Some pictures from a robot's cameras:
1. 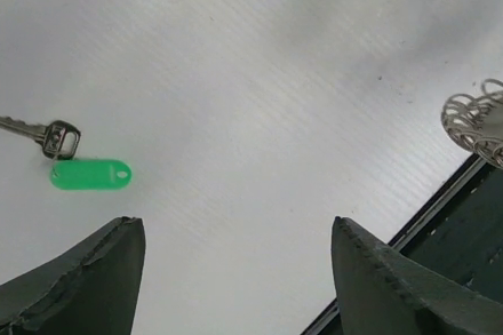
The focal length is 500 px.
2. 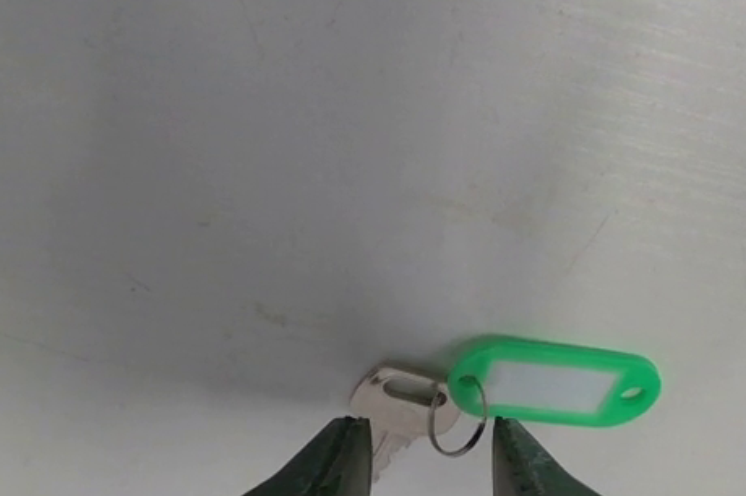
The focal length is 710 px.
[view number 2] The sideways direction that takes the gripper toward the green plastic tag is right.
